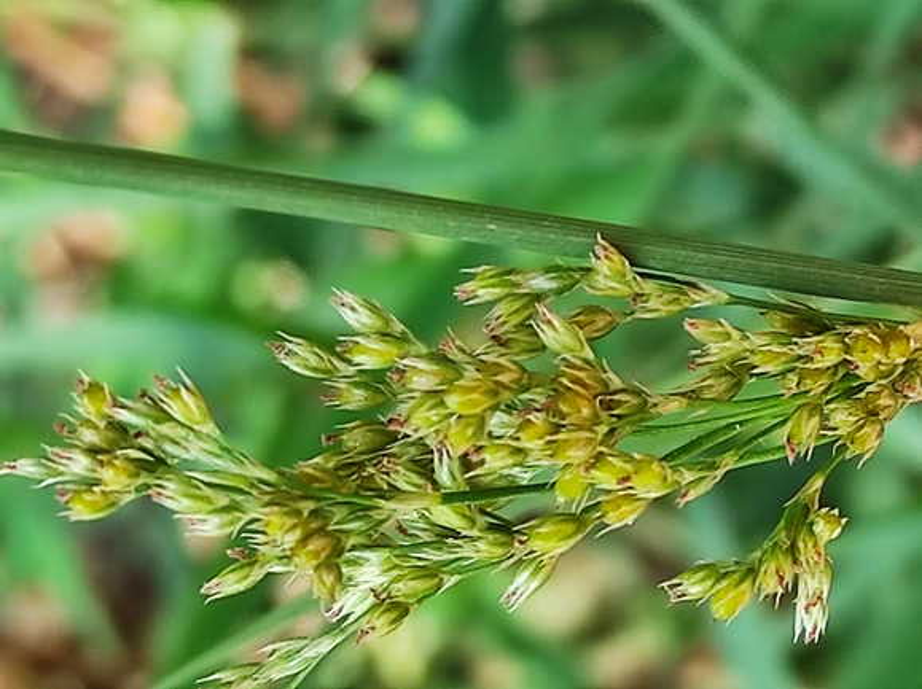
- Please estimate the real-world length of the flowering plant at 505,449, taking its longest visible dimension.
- approx. 1.4 inches
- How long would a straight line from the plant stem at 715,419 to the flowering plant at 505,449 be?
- approx. 0.3 inches
